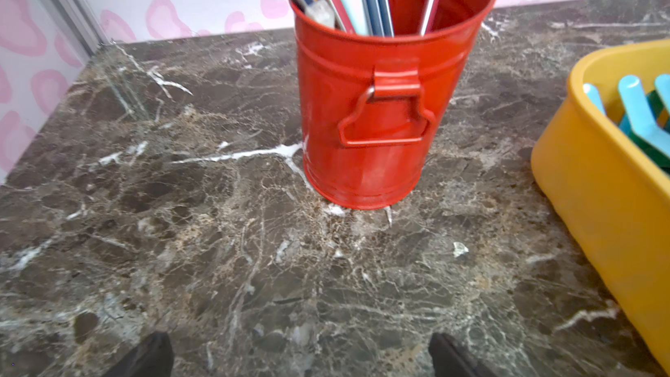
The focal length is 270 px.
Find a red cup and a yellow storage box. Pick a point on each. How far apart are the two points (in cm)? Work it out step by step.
Red cup: at (376, 84), depth ≈ 11.4 cm
Yellow storage box: at (613, 210), depth ≈ 14.2 cm
Difference in the image plane ≈ 14.0 cm
Depth difference = 14.2 - 11.4 = 2.8 cm
Straight-line distance = sqrt(difference in the image plane^2 + depth difference^2) = sqrt(14.0^2 + 2.8^2) = 14.3 cm
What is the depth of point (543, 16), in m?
0.326
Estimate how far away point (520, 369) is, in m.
0.139
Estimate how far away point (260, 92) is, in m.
0.281
